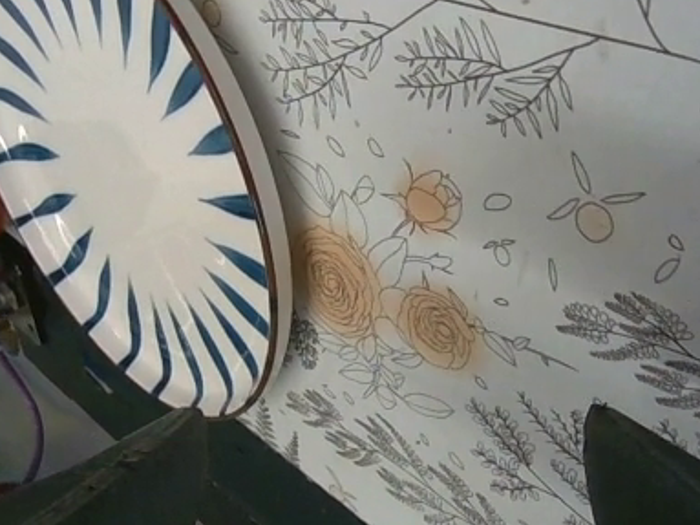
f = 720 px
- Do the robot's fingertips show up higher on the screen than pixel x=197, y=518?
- yes
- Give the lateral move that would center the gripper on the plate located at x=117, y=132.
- 4.1 inches left
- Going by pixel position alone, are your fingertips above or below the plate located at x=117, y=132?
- below
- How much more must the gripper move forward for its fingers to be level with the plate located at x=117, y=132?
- 5.7 inches
